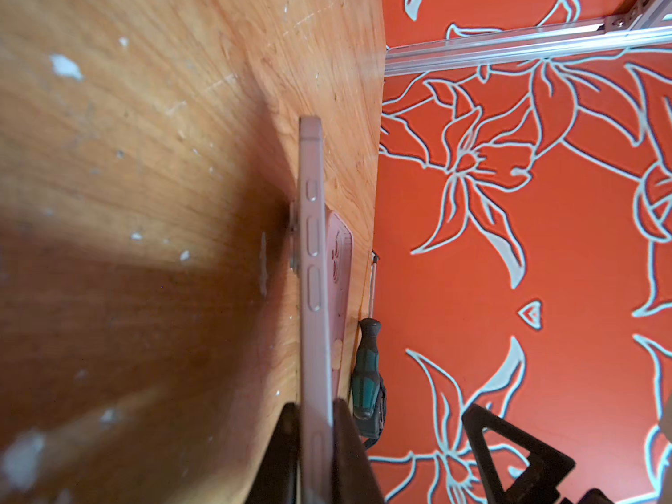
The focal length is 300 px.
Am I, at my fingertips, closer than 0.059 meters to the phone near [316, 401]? Yes.
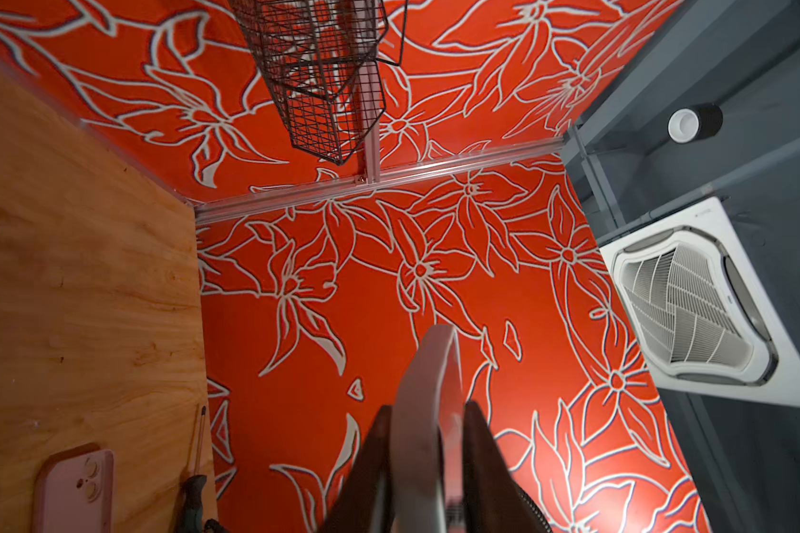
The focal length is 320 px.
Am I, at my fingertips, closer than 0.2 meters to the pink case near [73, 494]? No.
